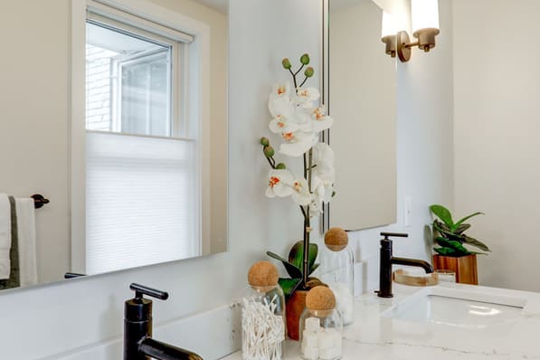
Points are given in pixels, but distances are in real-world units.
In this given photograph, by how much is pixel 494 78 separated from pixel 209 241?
2.10 m

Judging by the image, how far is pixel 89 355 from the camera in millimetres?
668

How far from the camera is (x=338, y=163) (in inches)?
52.3

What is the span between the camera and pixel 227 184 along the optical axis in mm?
946

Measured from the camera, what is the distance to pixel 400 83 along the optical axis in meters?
1.77

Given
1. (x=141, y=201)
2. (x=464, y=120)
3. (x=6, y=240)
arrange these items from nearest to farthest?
(x=6, y=240)
(x=141, y=201)
(x=464, y=120)

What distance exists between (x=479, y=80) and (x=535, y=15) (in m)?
0.40

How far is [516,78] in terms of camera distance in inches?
90.1

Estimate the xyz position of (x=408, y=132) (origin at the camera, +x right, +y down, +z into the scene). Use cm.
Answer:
(58, -20, 184)

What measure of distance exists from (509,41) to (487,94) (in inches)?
11.5

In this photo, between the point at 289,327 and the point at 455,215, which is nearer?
the point at 289,327

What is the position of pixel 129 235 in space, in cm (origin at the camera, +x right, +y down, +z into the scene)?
(-23, 9, 75)

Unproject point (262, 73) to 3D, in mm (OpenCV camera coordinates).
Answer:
(-16, -252, 1056)

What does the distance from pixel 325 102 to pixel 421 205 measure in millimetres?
922

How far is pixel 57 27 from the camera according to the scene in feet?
2.13

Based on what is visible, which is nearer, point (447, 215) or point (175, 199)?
point (175, 199)

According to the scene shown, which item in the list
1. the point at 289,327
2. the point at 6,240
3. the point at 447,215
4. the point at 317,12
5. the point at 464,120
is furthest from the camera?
the point at 464,120

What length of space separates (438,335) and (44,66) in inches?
38.2

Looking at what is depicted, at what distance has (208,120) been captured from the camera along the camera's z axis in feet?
2.95

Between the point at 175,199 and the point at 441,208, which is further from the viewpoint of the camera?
the point at 441,208

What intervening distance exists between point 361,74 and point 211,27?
2.32 feet

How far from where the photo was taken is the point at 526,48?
7.41 ft

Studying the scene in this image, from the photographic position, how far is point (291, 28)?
1.17 meters
